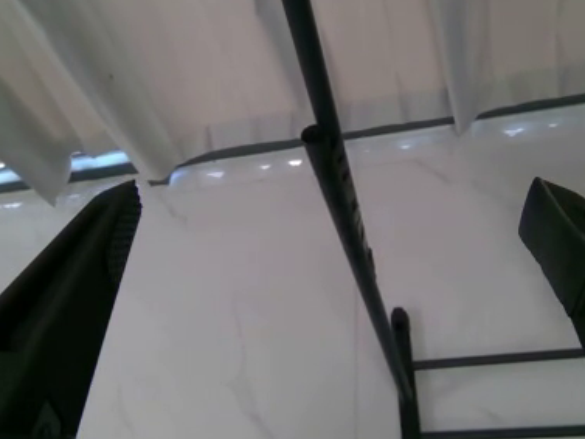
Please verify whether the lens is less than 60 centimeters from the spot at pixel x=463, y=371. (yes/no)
no
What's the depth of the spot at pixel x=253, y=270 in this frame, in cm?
Looks like 134.6 centimeters.
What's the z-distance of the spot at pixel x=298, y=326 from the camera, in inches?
Maybe 47.7 inches.
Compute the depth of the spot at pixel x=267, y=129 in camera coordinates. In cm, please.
About 155.7 centimeters.
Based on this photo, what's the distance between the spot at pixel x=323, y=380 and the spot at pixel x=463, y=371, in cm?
29.5 centimeters or so.
